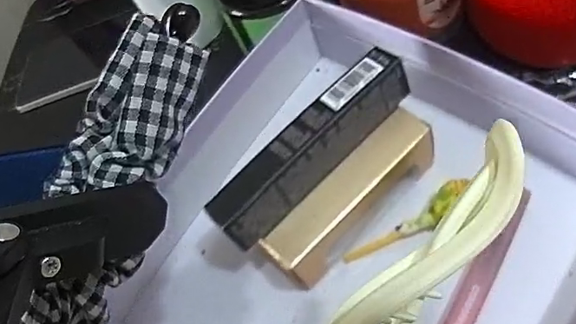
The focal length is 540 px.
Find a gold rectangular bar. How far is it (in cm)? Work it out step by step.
Pixel: (358, 196)
Endpoints: (280, 268), (425, 123)
Apparent size = sqrt((425 - 280)**2 + (268 - 123)**2) = 205 px
True size ~ 10.0 cm
Depth = focal length * true size / apparent size = 540 * 10.0 / 205 = 26.3 cm
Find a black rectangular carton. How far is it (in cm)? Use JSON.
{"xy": [310, 144], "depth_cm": 23.9}
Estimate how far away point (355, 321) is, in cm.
10.1
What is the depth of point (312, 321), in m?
0.275
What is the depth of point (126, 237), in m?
0.125
